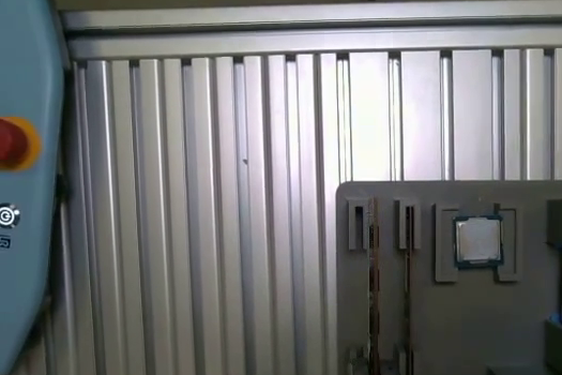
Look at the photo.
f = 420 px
1. Estimate the square silver processor chip's real width, not how big it looks in the image.
about 1.3 inches
